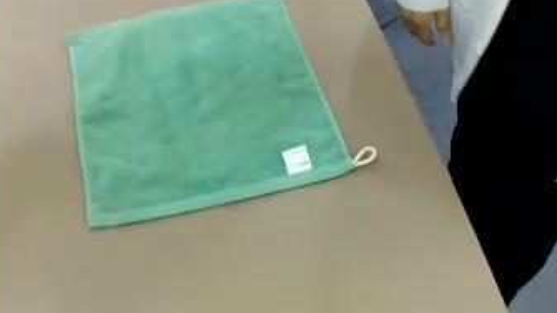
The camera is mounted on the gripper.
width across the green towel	13.2 inches
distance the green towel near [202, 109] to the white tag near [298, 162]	6.1 inches
